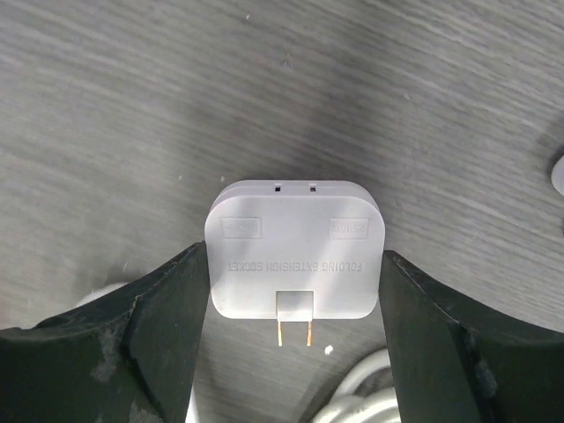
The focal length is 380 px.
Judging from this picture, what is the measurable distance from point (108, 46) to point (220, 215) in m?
0.07

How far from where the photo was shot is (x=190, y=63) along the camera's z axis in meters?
0.14

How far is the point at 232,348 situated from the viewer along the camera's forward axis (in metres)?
0.19

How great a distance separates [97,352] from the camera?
66 millimetres

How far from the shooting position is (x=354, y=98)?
0.14m

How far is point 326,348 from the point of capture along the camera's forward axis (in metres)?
0.18

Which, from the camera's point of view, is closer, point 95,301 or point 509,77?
point 95,301

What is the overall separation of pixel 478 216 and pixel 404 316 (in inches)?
2.75

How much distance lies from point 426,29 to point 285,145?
0.07 meters

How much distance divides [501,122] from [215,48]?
0.11 m

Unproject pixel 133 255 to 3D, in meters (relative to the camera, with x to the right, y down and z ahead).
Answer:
(-0.066, 0.019, 0.172)

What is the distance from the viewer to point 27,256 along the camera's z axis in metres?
0.18

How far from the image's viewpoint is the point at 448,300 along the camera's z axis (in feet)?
0.30

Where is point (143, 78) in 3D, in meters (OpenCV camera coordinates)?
(-0.051, -0.049, 0.144)

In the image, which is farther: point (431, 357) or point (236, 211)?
point (236, 211)

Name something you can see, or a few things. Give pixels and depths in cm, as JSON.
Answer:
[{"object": "white plug", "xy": [295, 239], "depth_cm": 13.5}, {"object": "gray table", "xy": [86, 106], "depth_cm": 15.0}]

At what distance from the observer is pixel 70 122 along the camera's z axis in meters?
0.15

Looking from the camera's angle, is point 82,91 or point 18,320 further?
point 18,320
